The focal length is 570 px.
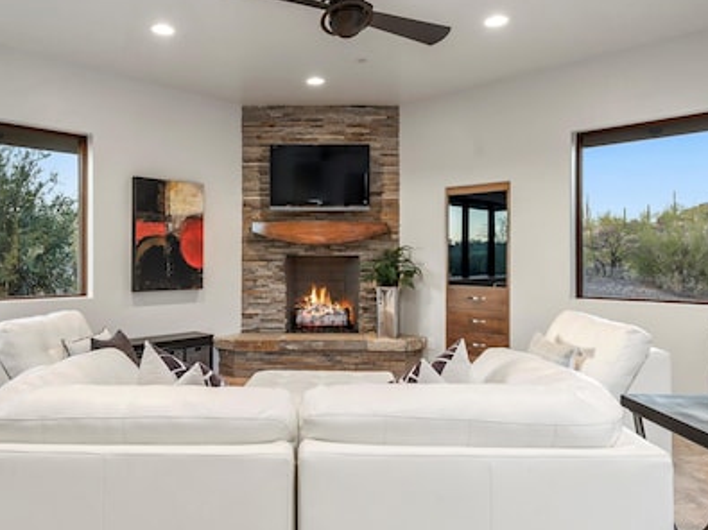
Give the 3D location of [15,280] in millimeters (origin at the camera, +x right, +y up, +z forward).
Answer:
(-2711, -123, 4404)

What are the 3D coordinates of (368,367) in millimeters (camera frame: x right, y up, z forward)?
(126, -993, 5515)

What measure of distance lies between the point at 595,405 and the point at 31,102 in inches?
179

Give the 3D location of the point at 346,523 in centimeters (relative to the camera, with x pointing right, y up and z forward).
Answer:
(-2, -64, 142)

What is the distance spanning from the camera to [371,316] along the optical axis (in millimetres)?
5876

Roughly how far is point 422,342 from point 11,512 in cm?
447

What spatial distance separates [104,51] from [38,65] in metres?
0.58

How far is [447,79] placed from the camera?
204 inches

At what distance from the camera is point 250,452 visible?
1.43 meters

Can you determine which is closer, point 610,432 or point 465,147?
point 610,432

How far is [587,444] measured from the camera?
5.00ft

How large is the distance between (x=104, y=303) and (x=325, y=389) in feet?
12.5

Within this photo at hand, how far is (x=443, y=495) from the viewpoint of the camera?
1.43 meters

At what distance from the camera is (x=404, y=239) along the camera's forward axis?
5.93 meters

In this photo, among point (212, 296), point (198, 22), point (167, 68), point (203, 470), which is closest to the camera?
point (203, 470)

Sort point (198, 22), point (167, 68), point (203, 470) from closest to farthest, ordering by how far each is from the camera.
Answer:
1. point (203, 470)
2. point (198, 22)
3. point (167, 68)

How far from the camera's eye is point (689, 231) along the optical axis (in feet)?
14.8

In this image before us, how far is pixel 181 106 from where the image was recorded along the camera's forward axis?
5.37m

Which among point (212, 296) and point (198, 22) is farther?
point (212, 296)

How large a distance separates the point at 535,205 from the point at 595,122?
799mm

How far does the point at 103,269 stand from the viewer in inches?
190

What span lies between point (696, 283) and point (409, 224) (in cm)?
251
